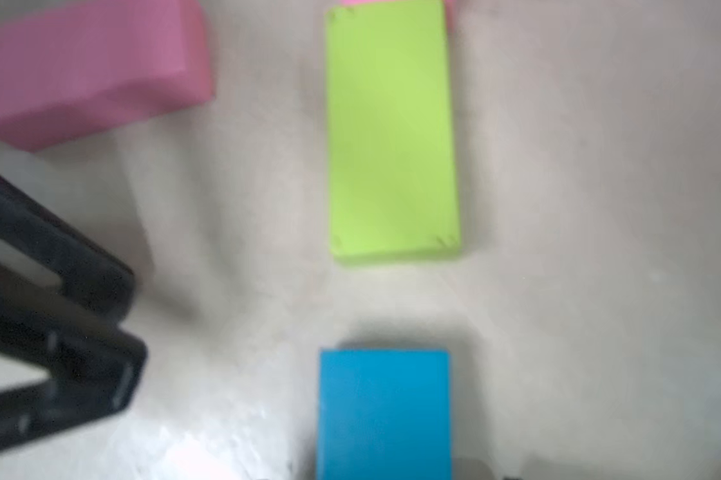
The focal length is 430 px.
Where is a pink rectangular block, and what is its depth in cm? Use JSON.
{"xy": [105, 62], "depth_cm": 11.7}
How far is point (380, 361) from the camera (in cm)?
9.6
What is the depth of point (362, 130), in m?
0.11
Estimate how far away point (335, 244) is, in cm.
10.2
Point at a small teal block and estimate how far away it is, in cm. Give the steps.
Position in the image: (384, 391)
Edge pixels: (318, 431), (450, 431)
Size in pixels = 450 - 318 = 132 px
Actual size ≈ 2.8 cm
Depth = focal length * actual size / size in pixels = 430 * 2.8 / 132 = 9.1 cm
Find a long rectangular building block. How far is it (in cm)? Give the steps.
Position in the image: (389, 80)
Edge pixels: (380, 2), (396, 258)
Size in pixels = sqrt((396 - 380)^2 + (258 - 2)^2) = 256 px
Actual size ≈ 6.2 cm
Depth = focal length * actual size / size in pixels = 430 * 6.2 / 256 = 10.4 cm
